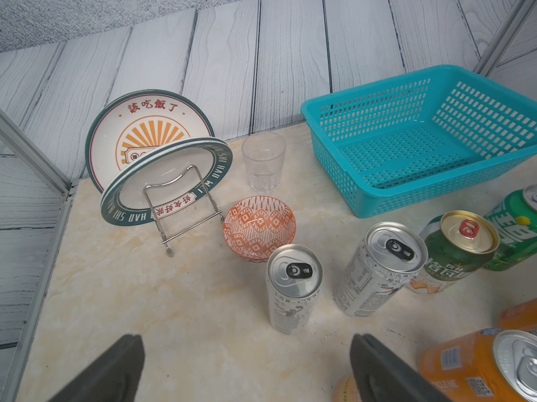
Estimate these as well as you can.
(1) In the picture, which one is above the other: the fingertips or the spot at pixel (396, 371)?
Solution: The fingertips appear above the spot at pixel (396, 371) in the picture.
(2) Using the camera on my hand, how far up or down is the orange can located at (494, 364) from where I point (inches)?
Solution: You need 3.8in down.
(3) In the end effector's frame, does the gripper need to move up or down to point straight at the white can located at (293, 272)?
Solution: For pointing at the white can located at (293, 272), the required vertical shift in the end effector's frame is down.
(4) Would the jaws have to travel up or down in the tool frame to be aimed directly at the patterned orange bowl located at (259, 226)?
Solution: For pointing at the patterned orange bowl located at (259, 226), the required vertical shift in the tool frame is down.
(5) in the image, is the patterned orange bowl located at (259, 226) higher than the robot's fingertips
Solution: Yes.
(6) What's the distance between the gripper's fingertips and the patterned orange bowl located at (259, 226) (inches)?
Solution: About 12.2in from the patterned orange bowl located at (259, 226).
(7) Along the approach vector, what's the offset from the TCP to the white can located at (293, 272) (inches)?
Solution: Estimated 4.2in.
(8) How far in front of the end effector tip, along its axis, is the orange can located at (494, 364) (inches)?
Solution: Looks like 1.9in.
